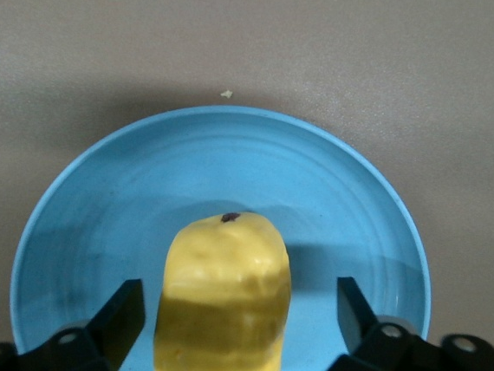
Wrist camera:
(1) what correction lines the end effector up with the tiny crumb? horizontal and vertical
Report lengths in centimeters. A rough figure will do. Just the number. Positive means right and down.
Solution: (-1, -9)
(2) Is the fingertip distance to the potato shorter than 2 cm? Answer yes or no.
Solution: No
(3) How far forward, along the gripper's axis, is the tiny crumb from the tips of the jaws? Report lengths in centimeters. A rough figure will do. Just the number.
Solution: 1
